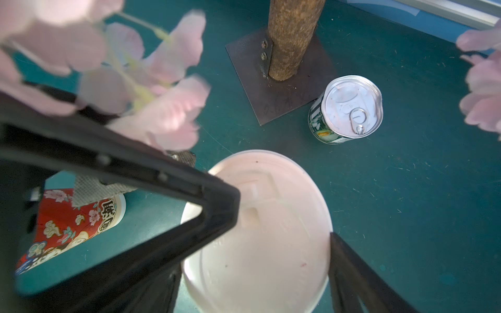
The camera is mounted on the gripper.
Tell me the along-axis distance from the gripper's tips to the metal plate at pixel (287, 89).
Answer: 23.4 cm.
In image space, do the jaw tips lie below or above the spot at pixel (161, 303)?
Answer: Above.
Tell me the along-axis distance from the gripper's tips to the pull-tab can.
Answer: 15.4 cm.
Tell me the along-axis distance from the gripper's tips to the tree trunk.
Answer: 16.1 cm.
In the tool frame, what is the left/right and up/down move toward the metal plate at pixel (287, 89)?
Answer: Right 5.9 cm, up 4.4 cm.
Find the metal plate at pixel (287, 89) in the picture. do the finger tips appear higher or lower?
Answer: Lower.
